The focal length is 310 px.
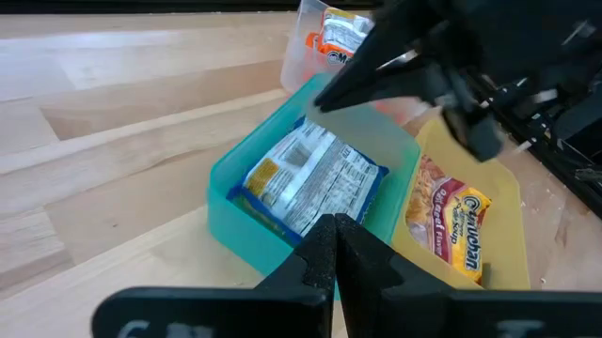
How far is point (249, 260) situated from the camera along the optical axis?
229 millimetres

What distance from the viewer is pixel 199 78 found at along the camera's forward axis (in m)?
0.321

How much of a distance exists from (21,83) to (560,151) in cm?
80.7

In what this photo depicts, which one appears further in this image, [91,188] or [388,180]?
[388,180]

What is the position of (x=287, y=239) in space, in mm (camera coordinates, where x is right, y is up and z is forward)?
(-13, -52, 232)

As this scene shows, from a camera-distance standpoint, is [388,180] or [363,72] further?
[388,180]

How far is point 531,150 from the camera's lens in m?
0.582

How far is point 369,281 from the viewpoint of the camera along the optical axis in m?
0.064

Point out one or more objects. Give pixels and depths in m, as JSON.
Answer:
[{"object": "blue packet", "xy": [310, 178], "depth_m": 0.256}]

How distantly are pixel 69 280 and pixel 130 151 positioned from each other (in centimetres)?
10.2

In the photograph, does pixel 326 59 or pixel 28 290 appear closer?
pixel 28 290

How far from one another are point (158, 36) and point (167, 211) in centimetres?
21.1

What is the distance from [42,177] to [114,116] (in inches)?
2.86

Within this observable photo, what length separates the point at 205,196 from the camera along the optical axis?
250mm

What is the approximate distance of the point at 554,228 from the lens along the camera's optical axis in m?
0.459

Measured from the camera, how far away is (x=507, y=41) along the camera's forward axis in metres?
0.148

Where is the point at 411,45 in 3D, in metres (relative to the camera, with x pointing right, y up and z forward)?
(0.068, 0.080, 0.191)

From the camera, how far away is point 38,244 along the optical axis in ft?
0.605
